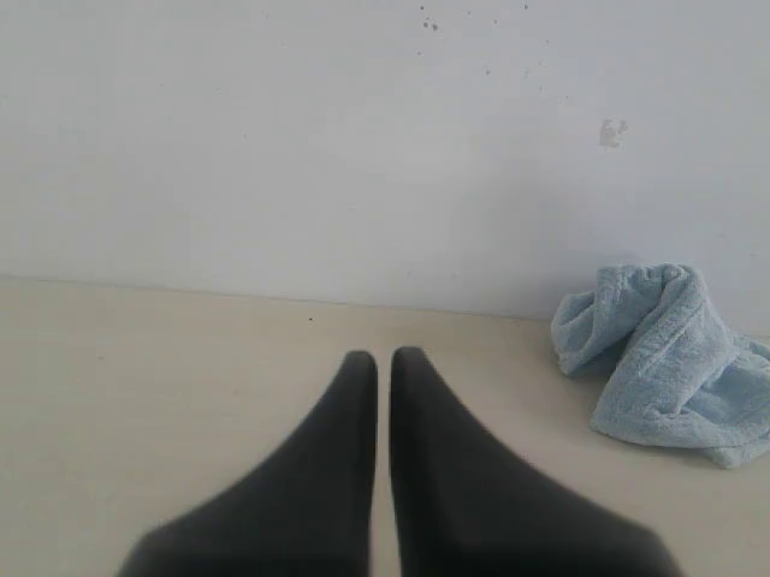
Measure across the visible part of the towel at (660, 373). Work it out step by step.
True size ≈ 14.9 cm
Endpoints: (660, 266), (660, 445)
Size in pixels = 445 - 266 = 179 px
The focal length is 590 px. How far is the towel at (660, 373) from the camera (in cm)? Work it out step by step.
Depth = focal length * true size / size in pixels = 590 * 14.9 / 179 = 49.1 cm
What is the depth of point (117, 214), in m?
0.656
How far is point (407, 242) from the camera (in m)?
0.679
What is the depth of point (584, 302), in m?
0.602
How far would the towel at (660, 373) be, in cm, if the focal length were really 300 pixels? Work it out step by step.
Depth = focal length * true size / size in pixels = 300 * 14.9 / 179 = 25.0 cm
